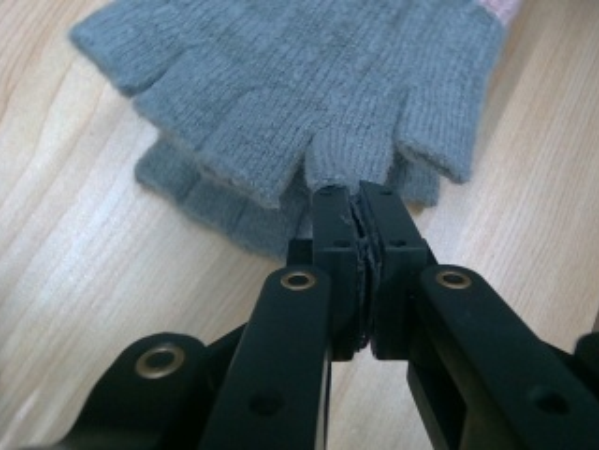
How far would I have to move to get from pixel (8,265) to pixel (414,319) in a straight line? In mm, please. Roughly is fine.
It's about 148 mm.
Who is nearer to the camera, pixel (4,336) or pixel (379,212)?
Pixel (379,212) is in front.
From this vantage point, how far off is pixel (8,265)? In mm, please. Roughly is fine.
154 mm.
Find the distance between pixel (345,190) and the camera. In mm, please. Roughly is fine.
It's 108 mm away.
